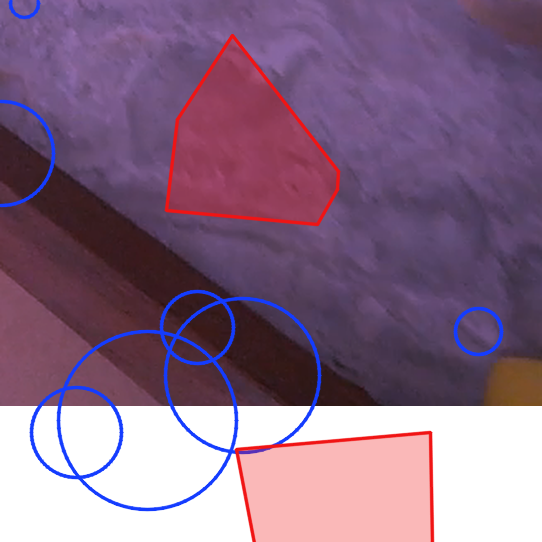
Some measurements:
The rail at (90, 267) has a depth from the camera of one hundred seven millimetres.
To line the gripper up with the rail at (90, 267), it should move twenty millimetres to the left and nine millimetres up.
